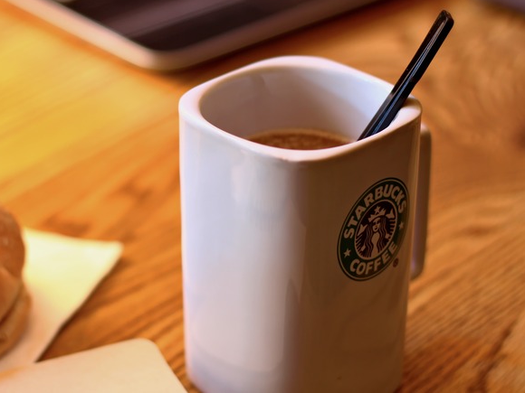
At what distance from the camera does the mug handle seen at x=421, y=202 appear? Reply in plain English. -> From the lens, the mug handle seen at x=421, y=202 is about 55.3 centimetres away.
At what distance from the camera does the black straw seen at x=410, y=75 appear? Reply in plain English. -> From the lens, the black straw seen at x=410, y=75 is about 50.1 centimetres away.
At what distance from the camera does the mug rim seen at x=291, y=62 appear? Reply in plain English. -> From the lens, the mug rim seen at x=291, y=62 is about 54.7 centimetres away.
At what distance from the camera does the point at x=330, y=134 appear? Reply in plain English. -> From the lens, the point at x=330, y=134 is about 55.6 centimetres away.
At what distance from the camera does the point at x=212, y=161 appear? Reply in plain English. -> From the lens, the point at x=212, y=161 is about 50.1 centimetres away.
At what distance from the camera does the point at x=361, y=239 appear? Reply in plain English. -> From the lens, the point at x=361, y=239 is about 50.0 centimetres away.
